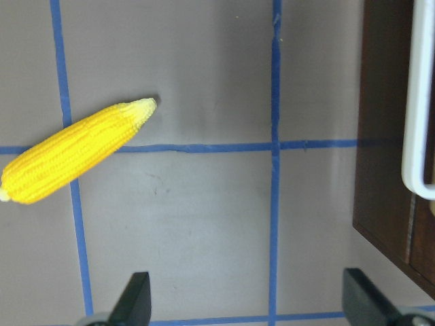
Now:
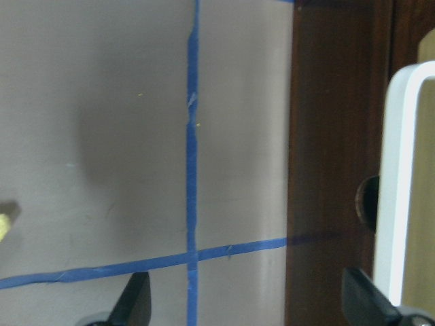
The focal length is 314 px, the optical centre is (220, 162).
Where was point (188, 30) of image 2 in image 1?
out of view
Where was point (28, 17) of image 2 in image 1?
out of view
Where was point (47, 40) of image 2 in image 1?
out of view
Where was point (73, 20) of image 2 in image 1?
out of view
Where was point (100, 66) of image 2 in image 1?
out of view
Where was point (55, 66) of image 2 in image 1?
out of view
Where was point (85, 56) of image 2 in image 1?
out of view
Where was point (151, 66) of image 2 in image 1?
out of view
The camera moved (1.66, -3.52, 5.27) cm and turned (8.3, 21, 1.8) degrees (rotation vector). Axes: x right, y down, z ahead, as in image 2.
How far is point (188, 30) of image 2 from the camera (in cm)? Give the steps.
In image 1: out of view, so can't triangulate
Estimated depth: about 28.7 cm
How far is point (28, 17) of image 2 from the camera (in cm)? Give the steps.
In image 1: out of view, so can't triangulate
Estimated depth: about 23.5 cm
